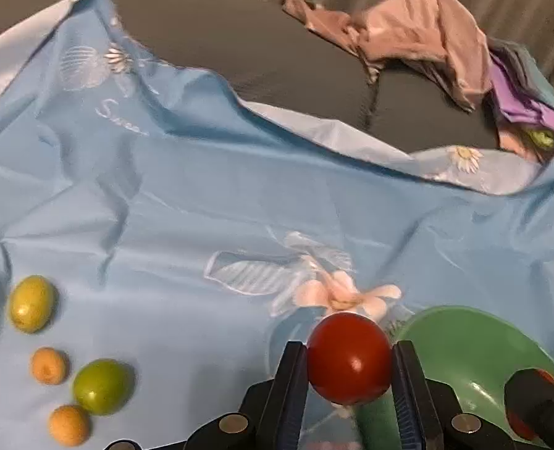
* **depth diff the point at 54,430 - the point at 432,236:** -11.6 inches
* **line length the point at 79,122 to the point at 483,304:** 23.0 inches
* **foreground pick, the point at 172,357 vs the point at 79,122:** The point at 172,357
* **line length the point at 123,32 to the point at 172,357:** 15.7 inches
